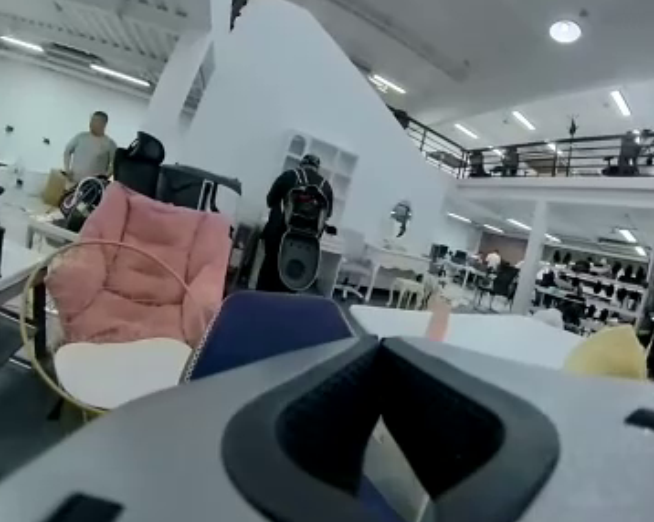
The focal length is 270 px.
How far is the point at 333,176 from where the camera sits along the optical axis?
347.5 centimetres

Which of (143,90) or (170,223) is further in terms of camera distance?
(143,90)

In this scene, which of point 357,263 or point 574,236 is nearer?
point 357,263

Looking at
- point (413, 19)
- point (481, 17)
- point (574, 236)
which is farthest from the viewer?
point (574, 236)

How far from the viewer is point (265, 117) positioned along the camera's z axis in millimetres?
3075

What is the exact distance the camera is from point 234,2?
257.9 centimetres

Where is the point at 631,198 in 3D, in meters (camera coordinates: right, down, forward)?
(4.900, -0.779, 2.773)

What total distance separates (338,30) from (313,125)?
5.021m

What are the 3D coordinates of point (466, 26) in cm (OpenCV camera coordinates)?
(297.5, -518.2, 419.4)

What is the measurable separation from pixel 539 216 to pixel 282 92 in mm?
5094

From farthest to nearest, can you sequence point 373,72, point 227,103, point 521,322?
1. point 373,72
2. point 227,103
3. point 521,322

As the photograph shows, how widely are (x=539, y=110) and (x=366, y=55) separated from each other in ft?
17.697

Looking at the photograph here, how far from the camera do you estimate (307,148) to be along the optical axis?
3254mm

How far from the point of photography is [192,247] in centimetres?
132.0

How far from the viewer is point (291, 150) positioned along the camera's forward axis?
3187 mm

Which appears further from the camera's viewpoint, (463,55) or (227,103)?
(463,55)

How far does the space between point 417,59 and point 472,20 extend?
7.025 feet

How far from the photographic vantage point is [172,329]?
39.54 inches

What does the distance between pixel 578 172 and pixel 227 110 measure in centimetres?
643.2

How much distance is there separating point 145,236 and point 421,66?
26.656 ft

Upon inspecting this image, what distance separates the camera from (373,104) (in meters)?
3.575

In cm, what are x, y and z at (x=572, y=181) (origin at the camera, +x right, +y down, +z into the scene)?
(440.4, -127.1, 361.8)

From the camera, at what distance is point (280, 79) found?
3.022 meters
